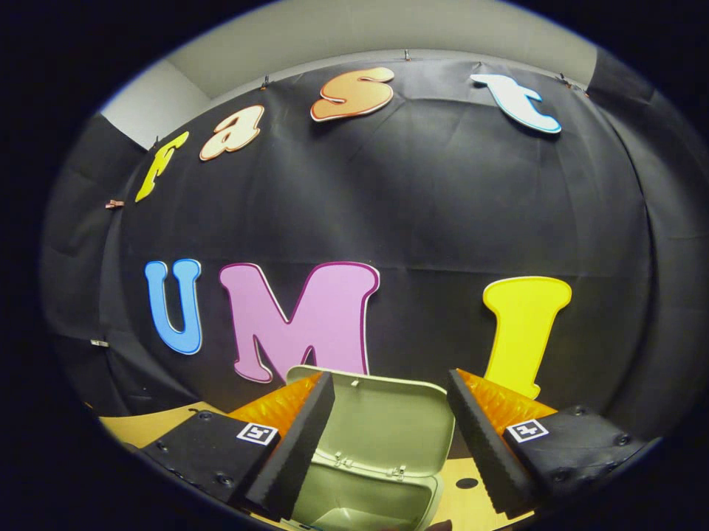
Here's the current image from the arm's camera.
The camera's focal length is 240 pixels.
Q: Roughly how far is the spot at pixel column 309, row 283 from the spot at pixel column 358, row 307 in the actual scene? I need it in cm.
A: approx 9.8 cm
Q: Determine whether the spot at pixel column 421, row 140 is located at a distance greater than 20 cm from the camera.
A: Yep
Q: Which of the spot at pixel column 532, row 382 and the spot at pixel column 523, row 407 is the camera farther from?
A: The spot at pixel column 532, row 382 sits farther back.
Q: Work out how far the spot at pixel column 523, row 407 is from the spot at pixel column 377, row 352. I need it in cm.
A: About 31.4 cm, straight-line.
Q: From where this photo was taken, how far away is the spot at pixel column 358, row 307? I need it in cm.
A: 37.9 cm.
